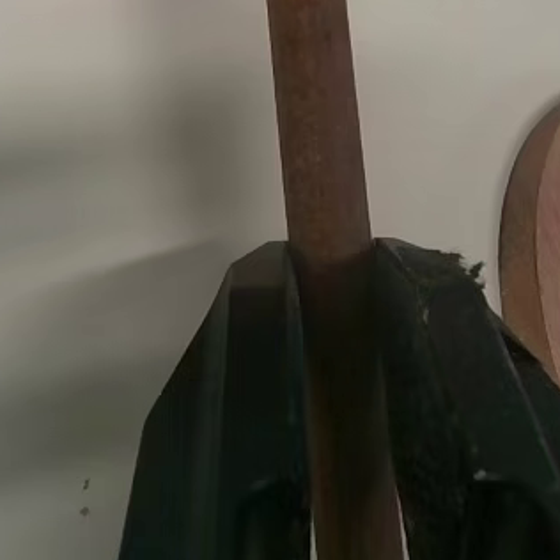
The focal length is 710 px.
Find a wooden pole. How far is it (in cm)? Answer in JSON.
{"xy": [316, 94], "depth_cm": 9.4}
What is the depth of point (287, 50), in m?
0.10
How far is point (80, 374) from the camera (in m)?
0.12
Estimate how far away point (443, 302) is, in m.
0.07
